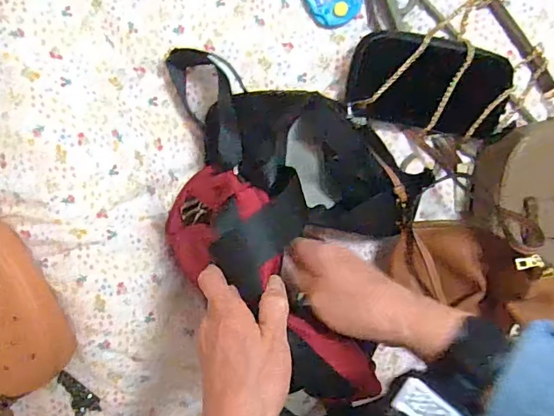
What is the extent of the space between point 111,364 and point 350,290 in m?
0.344

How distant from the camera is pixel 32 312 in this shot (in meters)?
0.540

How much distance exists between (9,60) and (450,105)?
0.510m

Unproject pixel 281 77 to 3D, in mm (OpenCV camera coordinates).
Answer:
(5, -159, 611)

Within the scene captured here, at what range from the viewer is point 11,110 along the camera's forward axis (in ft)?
1.713

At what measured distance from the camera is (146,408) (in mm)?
614

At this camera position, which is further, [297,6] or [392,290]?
[297,6]

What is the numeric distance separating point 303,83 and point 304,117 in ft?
0.143

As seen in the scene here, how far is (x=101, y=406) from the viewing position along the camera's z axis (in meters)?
0.598

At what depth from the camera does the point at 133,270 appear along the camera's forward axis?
569 millimetres

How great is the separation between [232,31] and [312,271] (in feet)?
1.116

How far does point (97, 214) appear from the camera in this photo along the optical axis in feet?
1.815

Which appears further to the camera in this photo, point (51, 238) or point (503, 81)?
point (503, 81)

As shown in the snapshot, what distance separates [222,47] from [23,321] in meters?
0.389

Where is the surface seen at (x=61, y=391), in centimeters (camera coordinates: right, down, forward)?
(-26.4, 22.4, 59.0)

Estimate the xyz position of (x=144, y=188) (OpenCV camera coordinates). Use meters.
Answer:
(-0.158, -0.023, 0.584)

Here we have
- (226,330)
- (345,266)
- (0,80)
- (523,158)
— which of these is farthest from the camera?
(523,158)

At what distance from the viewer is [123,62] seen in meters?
0.581

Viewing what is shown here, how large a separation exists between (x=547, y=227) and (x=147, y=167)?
0.496m

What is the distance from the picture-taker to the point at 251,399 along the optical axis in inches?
13.72

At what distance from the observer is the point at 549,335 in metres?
0.348

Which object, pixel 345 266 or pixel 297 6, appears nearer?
pixel 345 266

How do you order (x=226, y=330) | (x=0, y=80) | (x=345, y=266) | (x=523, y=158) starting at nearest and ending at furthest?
(x=226, y=330)
(x=345, y=266)
(x=0, y=80)
(x=523, y=158)
